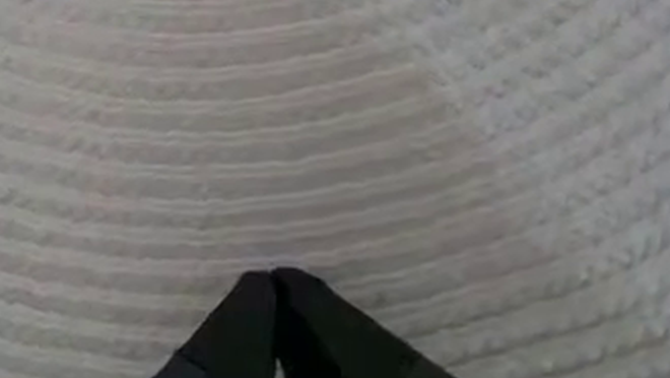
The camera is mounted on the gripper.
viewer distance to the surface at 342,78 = 3.7 in
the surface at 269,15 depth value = 3.6 in
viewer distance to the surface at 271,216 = 3.9 in
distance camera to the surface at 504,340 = 4.0 in
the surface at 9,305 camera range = 3.8 in
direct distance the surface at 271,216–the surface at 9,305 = 1.7 in
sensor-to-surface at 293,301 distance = 3.5 in
